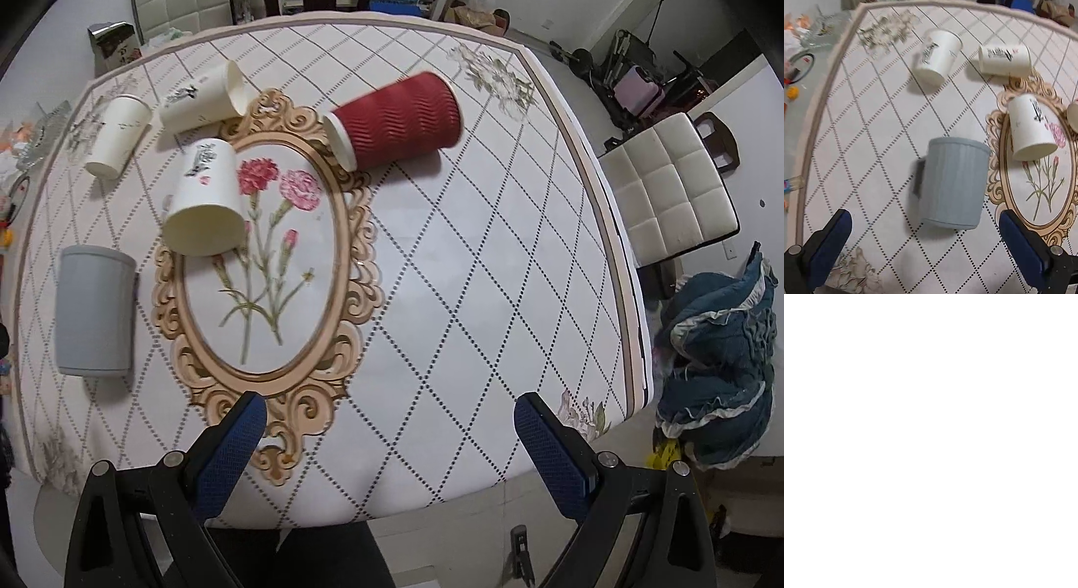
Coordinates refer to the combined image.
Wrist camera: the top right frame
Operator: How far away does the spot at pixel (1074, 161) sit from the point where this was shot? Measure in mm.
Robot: Its depth is about 285 millimeters.
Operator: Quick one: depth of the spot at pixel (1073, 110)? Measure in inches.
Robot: 11.0 inches.
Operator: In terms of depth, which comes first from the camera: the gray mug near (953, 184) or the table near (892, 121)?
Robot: The gray mug.
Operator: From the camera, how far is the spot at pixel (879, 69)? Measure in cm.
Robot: 34.4 centimeters from the camera.
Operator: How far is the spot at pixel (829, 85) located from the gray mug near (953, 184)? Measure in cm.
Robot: That's roughly 32.4 centimeters.
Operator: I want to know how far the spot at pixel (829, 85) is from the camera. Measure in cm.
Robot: It's roughly 33.9 centimeters from the lens.
